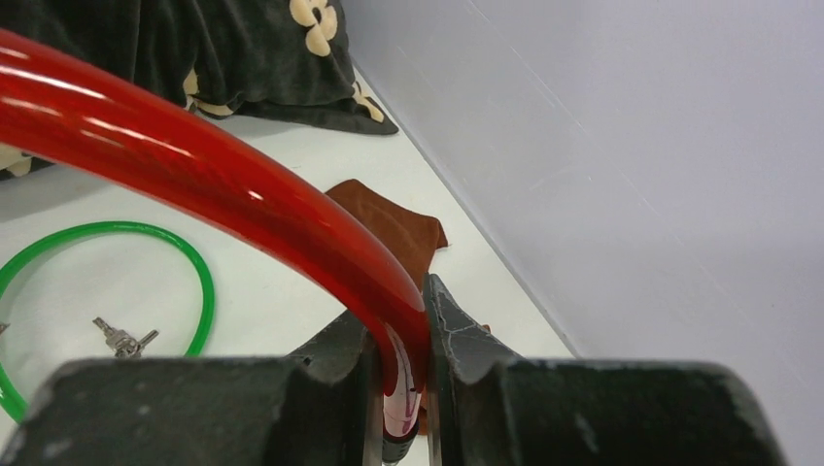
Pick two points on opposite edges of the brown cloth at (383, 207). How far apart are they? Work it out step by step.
True size ≈ 16.7 cm
Opposite edges: (355, 179), (432, 258)
Apparent size = √((432 - 355)² + (258 - 179)²) = 110 px
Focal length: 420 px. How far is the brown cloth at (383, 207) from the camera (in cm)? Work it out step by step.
Depth = focal length · true size / apparent size = 420 · 16.7 / 110 = 63.8 cm
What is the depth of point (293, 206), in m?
0.069
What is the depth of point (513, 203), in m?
0.708
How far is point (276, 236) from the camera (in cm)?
6.9
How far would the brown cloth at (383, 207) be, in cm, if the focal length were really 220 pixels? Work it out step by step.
Depth = focal length · true size / apparent size = 220 · 16.7 / 110 = 33.4 cm
